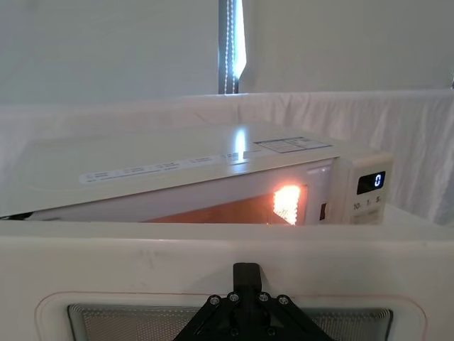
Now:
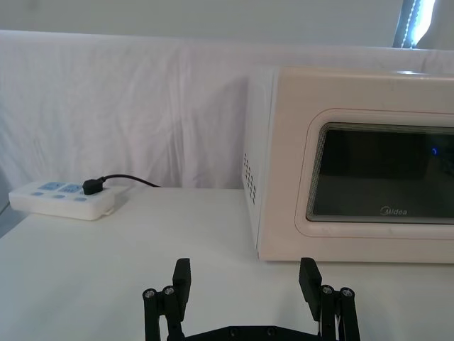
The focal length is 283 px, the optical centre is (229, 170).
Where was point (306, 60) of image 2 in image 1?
[111, 119]
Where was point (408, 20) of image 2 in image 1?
[226, 58]
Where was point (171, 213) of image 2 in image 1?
out of view
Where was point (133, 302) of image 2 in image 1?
out of view
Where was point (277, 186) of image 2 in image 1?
out of view
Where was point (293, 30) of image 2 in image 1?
[107, 73]
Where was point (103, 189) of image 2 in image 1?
out of view
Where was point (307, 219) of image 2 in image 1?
out of view
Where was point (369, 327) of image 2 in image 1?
out of view
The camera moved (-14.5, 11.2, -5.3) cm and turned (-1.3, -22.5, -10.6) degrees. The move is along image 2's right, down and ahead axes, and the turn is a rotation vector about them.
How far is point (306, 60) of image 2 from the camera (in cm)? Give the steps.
Same point in image 1: (111, 119)
Lens distortion: small
With the camera's turn undone = (111, 119) rotated by (1.3, 22.5, 10.6) degrees = (238, 107)
Parallax in x = 238 - 306 = -68 px
Pixels from centre = 238 - 229 = 9 px
Depth = (focal length * move right - pixels from centre * move ahead) / parallax = (283 * (-14.5) - 9 * (-5.3)) / (-68) = (-4103.5 - (-47.7)) / (-68) = -4055.8 / (-68) = 59.6 cm
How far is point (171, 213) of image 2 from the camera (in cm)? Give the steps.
Same point in image 1: out of view, so can't triangulate
Depth by eye ≈ 50.3 cm
